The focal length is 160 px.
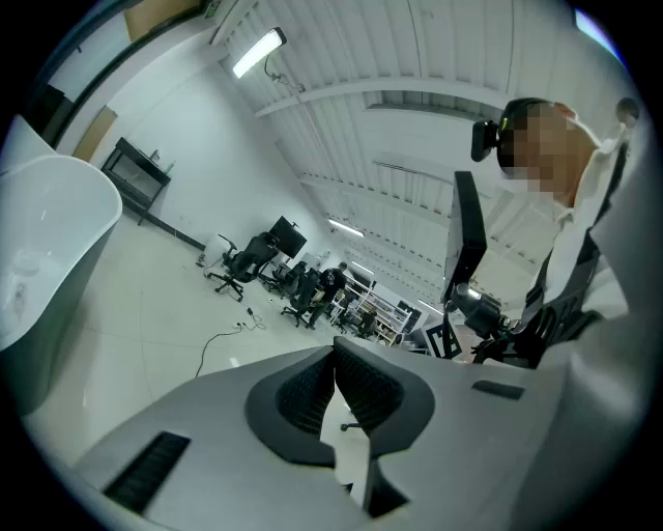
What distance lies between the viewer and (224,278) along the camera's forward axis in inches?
83.00

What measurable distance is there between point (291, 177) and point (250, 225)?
153.4cm

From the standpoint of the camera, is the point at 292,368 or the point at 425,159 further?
the point at 425,159

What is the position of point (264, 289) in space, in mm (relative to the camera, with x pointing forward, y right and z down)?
(3399, -1565, 623)

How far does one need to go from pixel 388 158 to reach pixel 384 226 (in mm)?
2109

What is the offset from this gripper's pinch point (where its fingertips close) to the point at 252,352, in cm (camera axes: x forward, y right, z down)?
(125.9, -83.0, 85.8)

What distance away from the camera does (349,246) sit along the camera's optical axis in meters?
5.211

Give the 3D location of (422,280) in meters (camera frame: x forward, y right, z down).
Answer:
(4.515, 2.788, 0.559)

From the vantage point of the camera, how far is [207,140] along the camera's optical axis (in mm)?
1823

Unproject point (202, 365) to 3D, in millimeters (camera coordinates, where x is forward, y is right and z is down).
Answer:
(815, -941, 743)

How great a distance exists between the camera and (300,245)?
14.396 ft

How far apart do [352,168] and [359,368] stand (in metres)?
3.001

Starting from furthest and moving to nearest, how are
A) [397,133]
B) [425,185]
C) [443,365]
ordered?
1. [425,185]
2. [397,133]
3. [443,365]

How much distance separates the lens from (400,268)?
4.794 meters

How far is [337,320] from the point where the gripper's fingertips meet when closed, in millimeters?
4548

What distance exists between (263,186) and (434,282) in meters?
5.245

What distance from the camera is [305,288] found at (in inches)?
115.62

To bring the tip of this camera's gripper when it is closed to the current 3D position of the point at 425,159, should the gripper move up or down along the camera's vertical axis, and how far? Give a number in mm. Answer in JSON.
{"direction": "up", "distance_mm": 1115}

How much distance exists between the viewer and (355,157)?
7.316 ft

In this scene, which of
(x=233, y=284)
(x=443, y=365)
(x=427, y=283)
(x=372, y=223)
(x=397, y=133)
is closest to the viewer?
(x=443, y=365)

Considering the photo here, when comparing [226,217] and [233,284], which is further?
[226,217]

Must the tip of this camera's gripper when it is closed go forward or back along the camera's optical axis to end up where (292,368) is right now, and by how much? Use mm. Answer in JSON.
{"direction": "back", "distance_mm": 40}

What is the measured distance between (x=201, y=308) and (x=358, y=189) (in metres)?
3.098

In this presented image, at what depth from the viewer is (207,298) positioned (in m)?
1.606

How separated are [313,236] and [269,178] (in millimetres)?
2431

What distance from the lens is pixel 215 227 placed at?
2.721m

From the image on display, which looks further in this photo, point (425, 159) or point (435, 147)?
point (425, 159)
